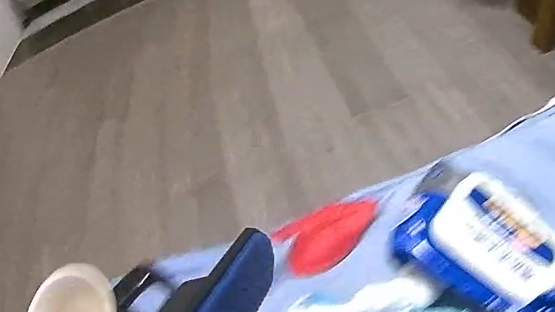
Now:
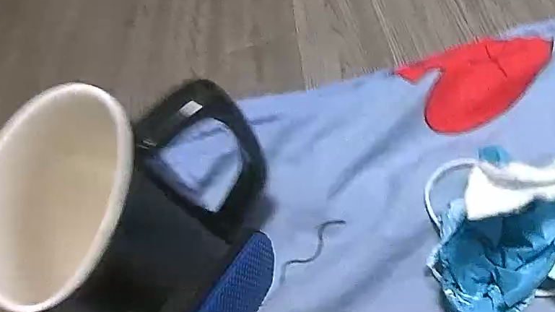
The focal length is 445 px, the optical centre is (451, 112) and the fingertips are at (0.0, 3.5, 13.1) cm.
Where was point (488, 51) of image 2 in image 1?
[332, 215]
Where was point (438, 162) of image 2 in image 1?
[298, 296]
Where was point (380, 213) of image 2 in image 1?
out of view
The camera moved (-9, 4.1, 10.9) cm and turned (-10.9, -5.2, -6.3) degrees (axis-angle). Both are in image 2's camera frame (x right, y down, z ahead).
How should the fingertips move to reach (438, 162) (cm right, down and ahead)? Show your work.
Match in image 1: (298, 296)
Lens distortion: too large to triangulate
Depth ≈ 21.6 cm
Right of the camera = (x - centre x) · depth / focal length = (438 - 451) · 21.6 / 445 = -0.6 cm
Down from the camera = (y - centre y) · depth / focal length = (162 - 112) · 21.6 / 445 = 2.4 cm
Offset = (right, down, depth) - fingertips = (-0.6, 2.4, 21.6) - (0.0, 3.5, 13.1) = (-0.6, -1.1, 8.5) cm
Between the fingers? no
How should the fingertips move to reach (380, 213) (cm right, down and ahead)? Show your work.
Match in image 1: out of view, so can't triangulate
Depth ≈ 19.9 cm
Right of the camera = (x - centre x) · depth / focal length = (380 - 451) · 19.9 / 445 = -3.2 cm
Down from the camera = (y - centre y) · depth / focal length = (213 - 112) · 19.9 / 445 = 4.5 cm
Offset = (right, down, depth) - fingertips = (-3.2, 4.5, 19.9) - (0.0, 3.5, 13.1) = (-3.2, 1.0, 6.8) cm
Between the fingers? no
